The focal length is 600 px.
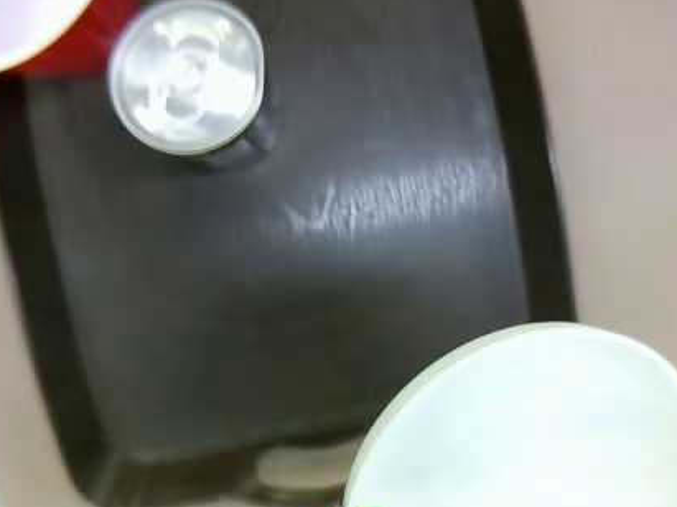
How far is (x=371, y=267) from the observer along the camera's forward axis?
0.319 m

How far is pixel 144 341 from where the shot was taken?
308 millimetres

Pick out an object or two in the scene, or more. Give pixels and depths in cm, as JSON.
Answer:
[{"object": "can", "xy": [188, 73], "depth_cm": 20.4}, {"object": "bowl", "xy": [531, 465], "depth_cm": 15.9}]

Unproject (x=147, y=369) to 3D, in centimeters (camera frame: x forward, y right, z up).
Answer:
(31.0, -10.4, -6.2)

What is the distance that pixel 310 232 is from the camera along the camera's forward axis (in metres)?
0.314

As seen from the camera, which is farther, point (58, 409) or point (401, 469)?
point (58, 409)

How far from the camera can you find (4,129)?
0.284m

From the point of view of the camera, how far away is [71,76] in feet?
0.946

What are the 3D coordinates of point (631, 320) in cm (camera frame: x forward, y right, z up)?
(32.9, 17.7, -3.6)

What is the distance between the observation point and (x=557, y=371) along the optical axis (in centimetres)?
15.2

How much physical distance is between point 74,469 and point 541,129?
33.1 cm

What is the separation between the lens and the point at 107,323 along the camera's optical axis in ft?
0.998

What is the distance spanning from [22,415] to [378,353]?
0.209 metres

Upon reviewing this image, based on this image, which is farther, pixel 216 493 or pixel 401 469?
pixel 216 493

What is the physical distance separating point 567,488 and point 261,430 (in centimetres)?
19.9

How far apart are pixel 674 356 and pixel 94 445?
14.06 inches

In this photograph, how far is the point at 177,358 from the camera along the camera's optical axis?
0.312 m

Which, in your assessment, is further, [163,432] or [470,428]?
[163,432]
